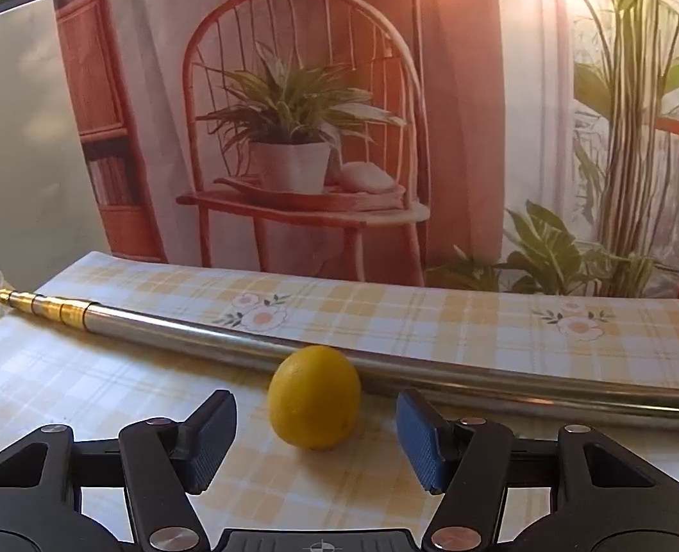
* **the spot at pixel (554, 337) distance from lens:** 34.9 cm
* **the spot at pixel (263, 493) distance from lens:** 25.1 cm
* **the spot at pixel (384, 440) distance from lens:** 27.9 cm
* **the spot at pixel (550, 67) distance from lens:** 52.2 cm
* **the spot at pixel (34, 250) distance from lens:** 113.8 cm
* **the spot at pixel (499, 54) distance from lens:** 54.2 cm
